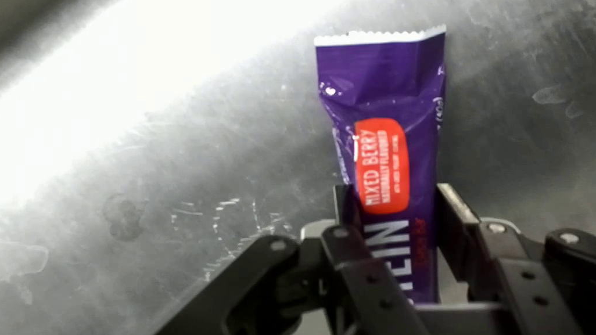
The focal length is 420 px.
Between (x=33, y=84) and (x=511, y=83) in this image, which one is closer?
(x=511, y=83)

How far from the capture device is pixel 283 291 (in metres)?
0.117

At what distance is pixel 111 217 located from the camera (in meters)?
0.209

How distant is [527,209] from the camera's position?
0.175m

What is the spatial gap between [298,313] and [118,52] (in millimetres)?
136

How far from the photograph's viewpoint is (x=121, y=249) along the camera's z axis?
213 millimetres

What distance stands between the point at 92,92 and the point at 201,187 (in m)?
0.064

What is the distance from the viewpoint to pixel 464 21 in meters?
0.161

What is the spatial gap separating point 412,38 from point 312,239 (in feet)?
0.235

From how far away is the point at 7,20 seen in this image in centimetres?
18.7

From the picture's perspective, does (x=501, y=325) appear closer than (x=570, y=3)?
Yes

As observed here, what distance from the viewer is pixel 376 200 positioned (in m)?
0.148

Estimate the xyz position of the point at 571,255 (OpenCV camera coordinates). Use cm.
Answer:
(7.4, 2.4, 11.1)

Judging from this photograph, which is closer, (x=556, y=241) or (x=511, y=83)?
(x=556, y=241)

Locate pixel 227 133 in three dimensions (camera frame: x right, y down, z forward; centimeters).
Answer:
(-3.1, -1.5, 18.9)

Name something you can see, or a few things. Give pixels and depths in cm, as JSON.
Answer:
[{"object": "purple snack", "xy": [388, 152], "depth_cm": 14.4}]

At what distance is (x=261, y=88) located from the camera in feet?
0.594

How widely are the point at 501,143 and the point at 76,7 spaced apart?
0.186 metres
